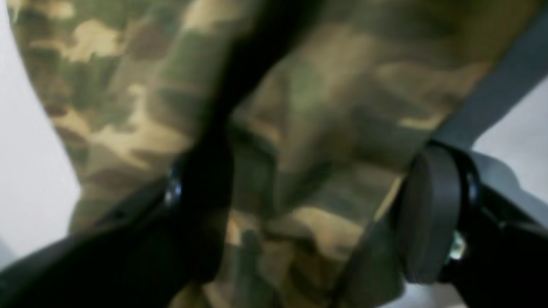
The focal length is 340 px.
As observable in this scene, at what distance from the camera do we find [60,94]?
0.254m

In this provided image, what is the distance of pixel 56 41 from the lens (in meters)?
0.246

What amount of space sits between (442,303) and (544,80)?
0.084 metres

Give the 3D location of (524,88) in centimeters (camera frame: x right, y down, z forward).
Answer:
(7.8, -2.1, 9.7)

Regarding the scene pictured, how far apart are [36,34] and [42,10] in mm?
17

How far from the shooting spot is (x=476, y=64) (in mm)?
91

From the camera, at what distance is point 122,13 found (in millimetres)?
203

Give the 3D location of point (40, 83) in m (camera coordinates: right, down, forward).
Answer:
(-0.159, -0.048, 0.258)

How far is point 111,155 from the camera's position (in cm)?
11.5

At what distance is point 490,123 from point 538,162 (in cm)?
1.9

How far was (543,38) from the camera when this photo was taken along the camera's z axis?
93mm

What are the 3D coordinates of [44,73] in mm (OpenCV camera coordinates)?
(-154, -54, 255)

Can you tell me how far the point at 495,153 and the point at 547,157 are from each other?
0.015m

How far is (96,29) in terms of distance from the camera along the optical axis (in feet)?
0.723

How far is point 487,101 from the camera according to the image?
10.4cm

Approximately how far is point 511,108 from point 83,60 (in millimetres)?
240

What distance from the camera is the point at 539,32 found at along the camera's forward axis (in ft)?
0.306
